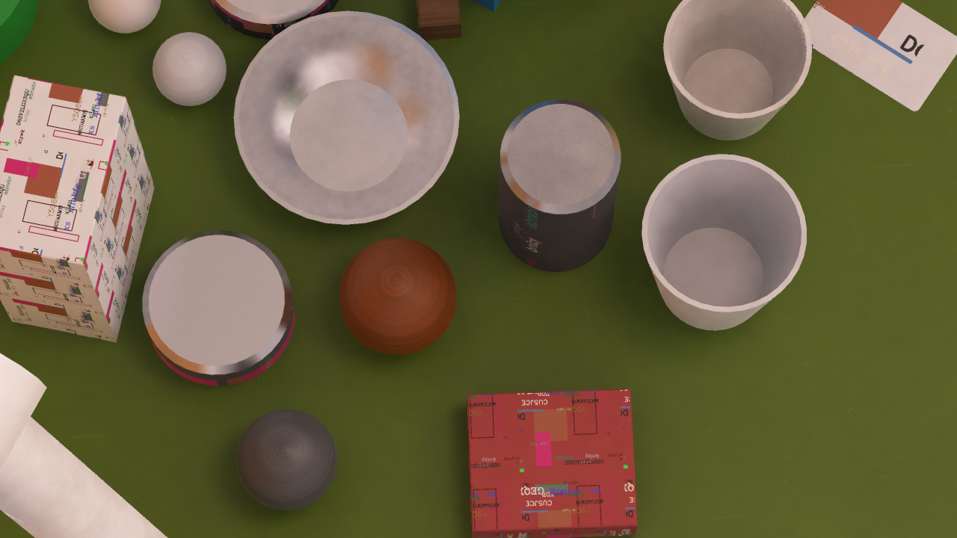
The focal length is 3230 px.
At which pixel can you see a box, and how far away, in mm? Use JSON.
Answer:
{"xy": [552, 464], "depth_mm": 1802}

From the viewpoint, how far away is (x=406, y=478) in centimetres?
182.8

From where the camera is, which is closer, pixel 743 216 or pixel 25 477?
pixel 25 477

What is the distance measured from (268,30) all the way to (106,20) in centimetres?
9.4

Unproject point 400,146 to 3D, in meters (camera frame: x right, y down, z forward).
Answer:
(-0.046, -0.072, 1.879)

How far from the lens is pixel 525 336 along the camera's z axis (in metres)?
1.85

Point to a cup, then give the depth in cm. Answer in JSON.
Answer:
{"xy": [736, 62], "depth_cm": 189.4}

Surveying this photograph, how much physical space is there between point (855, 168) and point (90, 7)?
0.46 meters

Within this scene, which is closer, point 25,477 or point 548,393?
point 25,477

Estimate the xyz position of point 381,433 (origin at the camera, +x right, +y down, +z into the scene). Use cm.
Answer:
(-5.5, 9.3, 183.6)

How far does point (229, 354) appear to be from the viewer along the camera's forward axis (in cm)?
181.2

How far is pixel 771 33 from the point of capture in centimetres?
186.1

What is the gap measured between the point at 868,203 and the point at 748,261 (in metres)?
0.08

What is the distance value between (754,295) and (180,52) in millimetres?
358

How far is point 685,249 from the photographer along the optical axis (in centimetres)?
186.2

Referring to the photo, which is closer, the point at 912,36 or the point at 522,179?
the point at 522,179

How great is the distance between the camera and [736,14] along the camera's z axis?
1860 millimetres

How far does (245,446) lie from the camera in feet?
5.86

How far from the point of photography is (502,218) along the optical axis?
1833mm
